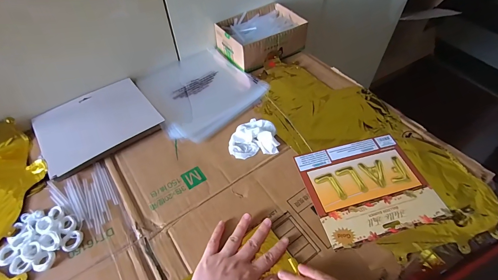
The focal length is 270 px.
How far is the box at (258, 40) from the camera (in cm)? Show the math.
Edge pixels: (220, 51), (305, 19)
Real span ≈ 21.8 cm
Span in pixels = √((305 − 220)² + (51 − 19)²) = 91 px
Distance = focal length × real span / span in pixels = 270 × 21.8 / 91 = 64.7 cm
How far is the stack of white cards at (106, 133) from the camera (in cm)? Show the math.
Edge pixels: (40, 153), (148, 99)
Real span ≈ 23.0 cm
Span in pixels = √((148 − 40)² + (153 − 99)²) = 121 px
Distance = focal length × real span / span in pixels = 270 × 23.0 / 121 = 51.3 cm
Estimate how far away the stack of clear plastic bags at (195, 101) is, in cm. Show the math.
Edge pixels: (169, 137), (264, 81)
Real span ≈ 23.5 cm
Span in pixels = √((264 − 169)² + (137 − 81)²) = 110 px
Distance = focal length × real span / span in pixels = 270 × 23.5 / 110 = 57.7 cm
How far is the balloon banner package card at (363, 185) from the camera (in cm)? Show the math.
Edge pixels: (322, 226), (435, 192)
Real span ≈ 19.0 cm
Span in pixels = √((435 − 322)² + (226 − 192)²) = 118 px
Distance = focal length × real span / span in pixels = 270 × 19.0 / 118 = 43.5 cm
